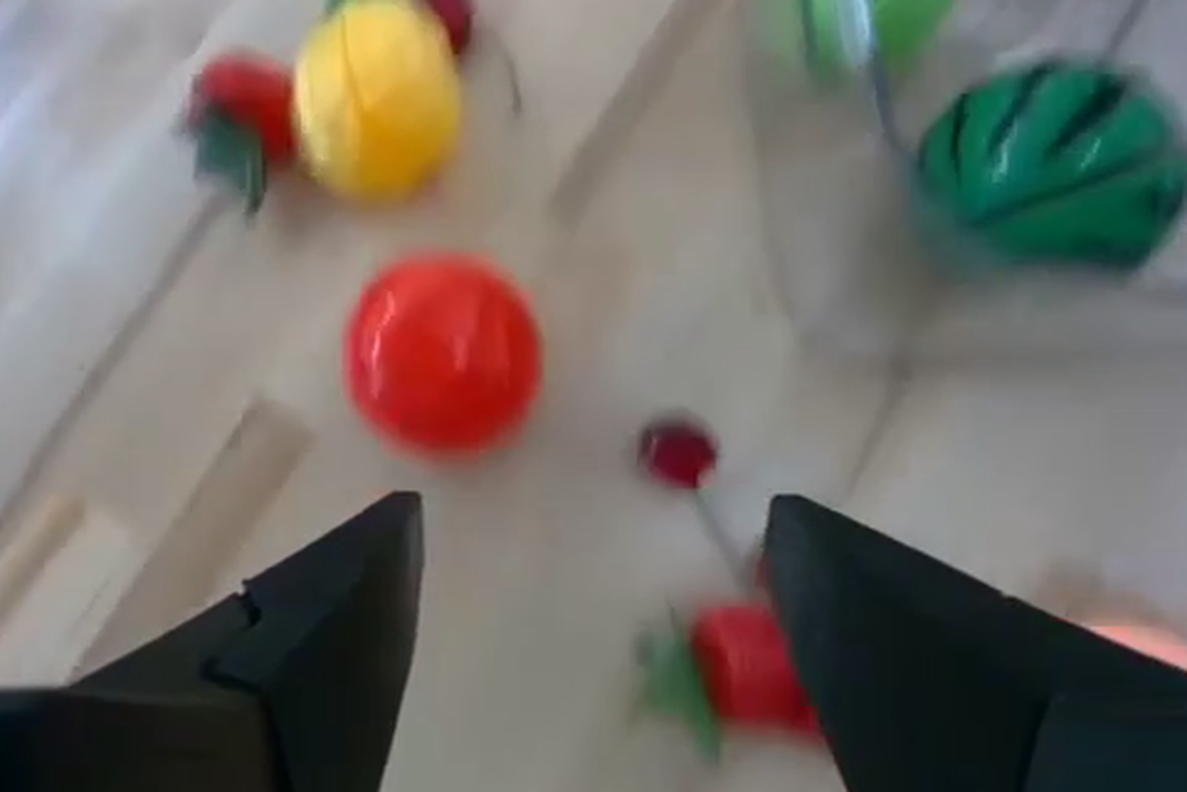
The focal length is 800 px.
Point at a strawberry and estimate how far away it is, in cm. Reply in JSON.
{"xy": [746, 667], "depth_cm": 20.2}
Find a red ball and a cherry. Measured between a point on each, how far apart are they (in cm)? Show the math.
Red ball: pixel (440, 354), depth ≈ 20.1 cm
Cherry: pixel (679, 452), depth ≈ 21.8 cm
Gap in the image plane ≈ 6.9 cm
Depth gap = 21.8 − 20.1 = 1.7 cm
Distance = √(gap in the image plane² + depth gap²) = √(6.9² + 1.7²) = 7.1 cm
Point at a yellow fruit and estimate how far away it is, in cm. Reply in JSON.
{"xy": [376, 94], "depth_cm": 21.3}
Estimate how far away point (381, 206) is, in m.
0.252
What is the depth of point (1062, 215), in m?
0.190
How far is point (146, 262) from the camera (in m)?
0.252
